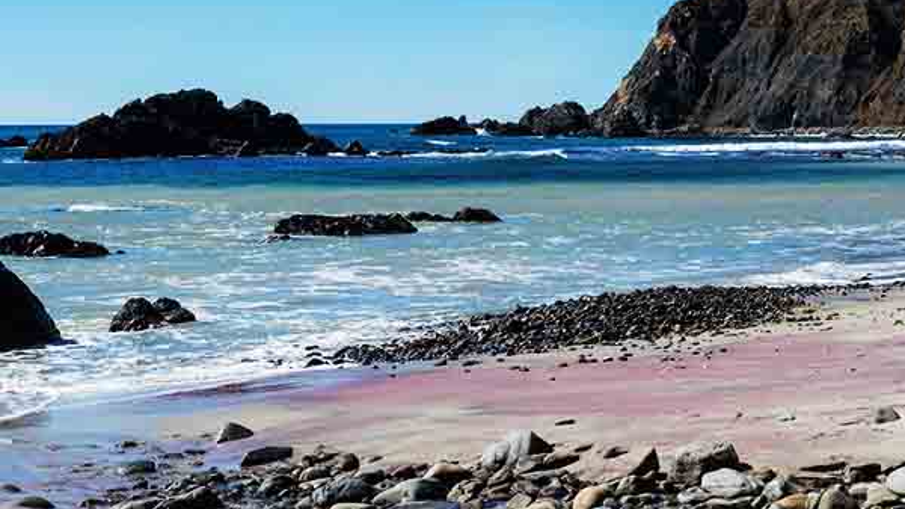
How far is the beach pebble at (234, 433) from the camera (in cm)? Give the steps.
Opposite edges: (215, 438), (253, 431)
Physical size: about 33.5 cm
Size in pixels = sqrt((253 - 215)^2 + (438 - 431)^2) = 39 px
Focal length: about 1270 px
Distance = focal length * physical size / size in pixels = 1270 * 33.5 / 39 = 1090.9 cm
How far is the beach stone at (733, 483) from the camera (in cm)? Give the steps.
Opposite edges: (699, 484), (760, 485)
Physical size: about 37.4 cm
Size in pixels = sqrt((760 - 699)^2 + (485 - 484)^2) = 61 px
Distance = focal length * physical size / size in pixels = 1270 * 37.4 / 61 = 778.7 cm
